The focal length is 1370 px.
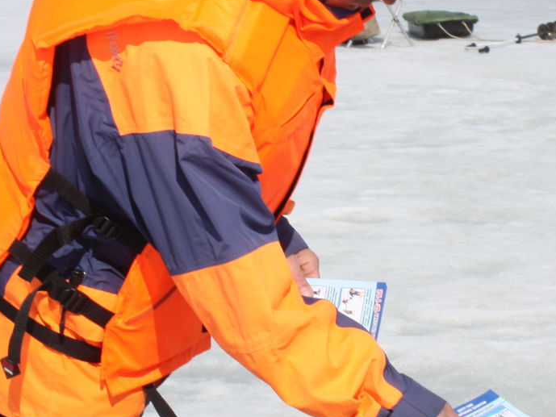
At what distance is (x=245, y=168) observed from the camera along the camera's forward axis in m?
1.87

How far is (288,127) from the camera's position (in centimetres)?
202

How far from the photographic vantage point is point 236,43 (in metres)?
1.86

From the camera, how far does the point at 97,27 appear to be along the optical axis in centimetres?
185

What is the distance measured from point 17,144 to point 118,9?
0.32 m

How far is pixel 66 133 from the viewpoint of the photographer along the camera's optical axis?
77.3 inches

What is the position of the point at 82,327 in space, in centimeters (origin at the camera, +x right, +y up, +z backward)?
(-29, -18, -205)

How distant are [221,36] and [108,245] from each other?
0.38m

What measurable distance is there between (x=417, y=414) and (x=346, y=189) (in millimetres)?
3894

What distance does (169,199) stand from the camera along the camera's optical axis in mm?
1799

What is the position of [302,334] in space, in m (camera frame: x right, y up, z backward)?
(0.03, -0.17, -1.84)

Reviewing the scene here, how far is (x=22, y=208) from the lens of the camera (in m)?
2.04

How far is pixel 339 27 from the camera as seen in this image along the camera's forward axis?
1.98 metres

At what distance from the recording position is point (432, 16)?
382 inches

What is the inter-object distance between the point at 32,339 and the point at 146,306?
0.19m

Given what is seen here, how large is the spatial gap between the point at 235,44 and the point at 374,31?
323 inches

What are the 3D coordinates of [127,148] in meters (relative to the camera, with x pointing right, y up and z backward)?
(-0.20, 0.08, -1.82)

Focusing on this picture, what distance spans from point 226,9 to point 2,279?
1.88ft
